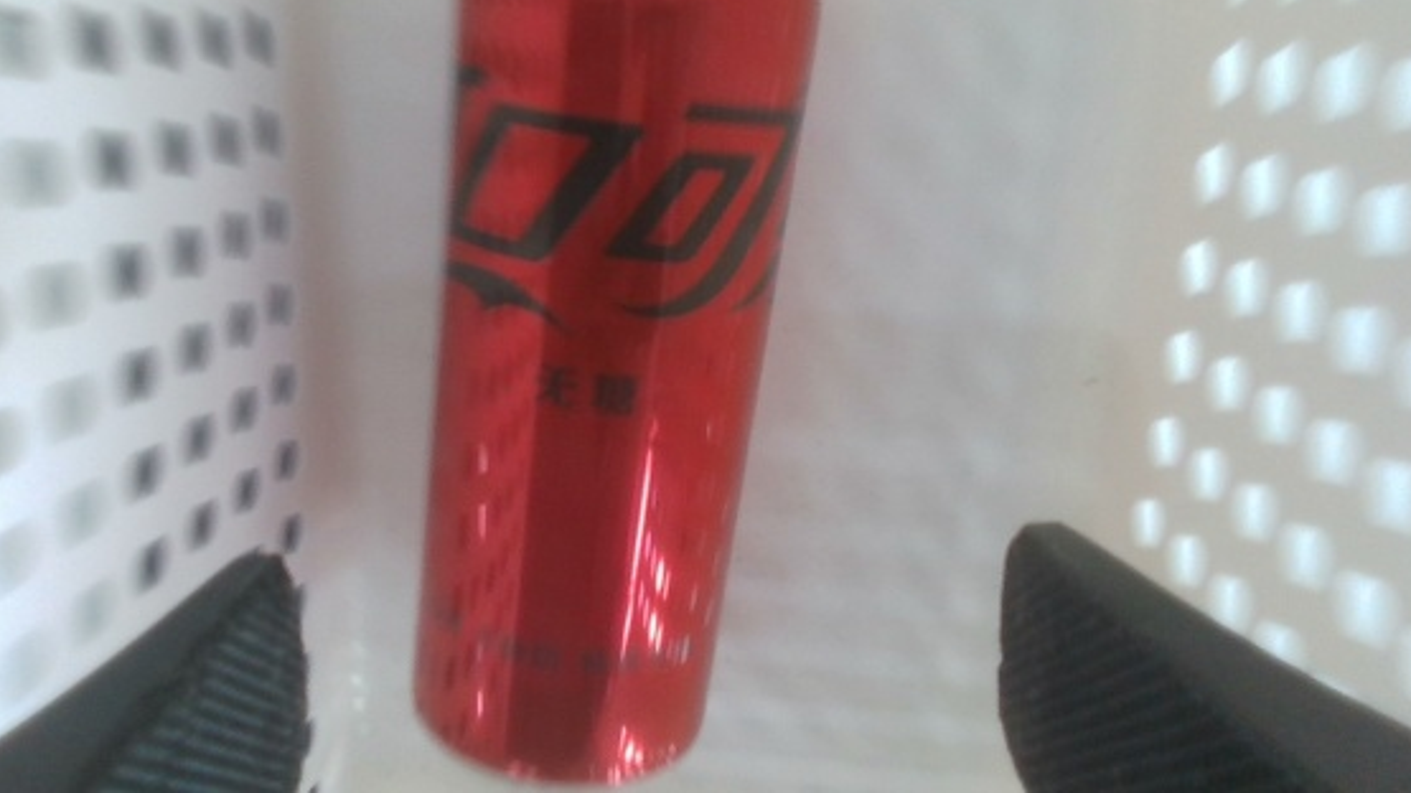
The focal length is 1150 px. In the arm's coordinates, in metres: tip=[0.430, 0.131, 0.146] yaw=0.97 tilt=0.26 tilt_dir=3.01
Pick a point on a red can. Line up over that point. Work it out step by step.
Red can: at (639, 1)
Spot straight below the gripper: (708, 454)
Offset right in the picture ≈ -0.006 m
Offset up in the picture ≈ 0.070 m
Picture right, in the arm's axes = (cos(yaw), sin(yaw)) = (cos(0.97), sin(0.97)) = (0.565, 0.825)
Picture up, in the arm's axes = (-sin(yaw), cos(yaw)) = (-0.825, 0.565)
Move = offset right * picture right + offset up * picture up = -0.006 * (0.565, 0.825) + 0.070 * (-0.825, 0.565) = (-0.061, 0.035) m
Goal = tip + move = (0.430, 0.131) + (-0.061, 0.035) = (0.369, 0.166) m
Distance to move = sqrt((-0.061)^2 + 0.035^2) = 0.070 m
Lined up to begin with (within 0.02 m)? 0.070 >= 0.02, so no
